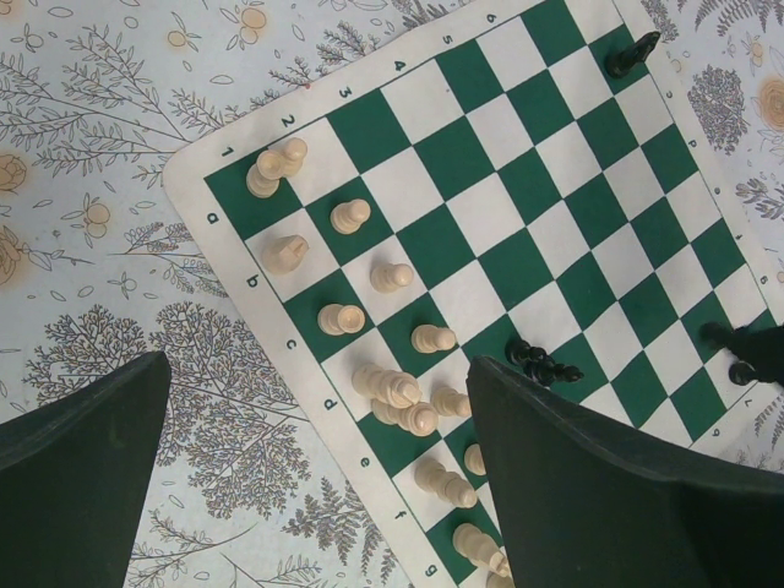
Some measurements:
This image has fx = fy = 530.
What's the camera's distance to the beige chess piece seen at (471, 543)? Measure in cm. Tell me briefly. 28.3 cm or so.
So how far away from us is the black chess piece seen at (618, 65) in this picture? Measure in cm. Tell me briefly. About 33.3 cm.
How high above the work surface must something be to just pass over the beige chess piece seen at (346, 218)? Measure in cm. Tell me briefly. It reaches 2.5 cm.
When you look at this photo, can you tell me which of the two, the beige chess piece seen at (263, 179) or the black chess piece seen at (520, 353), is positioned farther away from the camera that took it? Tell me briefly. My answer is the black chess piece.
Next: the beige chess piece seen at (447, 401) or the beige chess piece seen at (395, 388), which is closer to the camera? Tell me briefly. Pretty sure it's the beige chess piece seen at (395, 388).
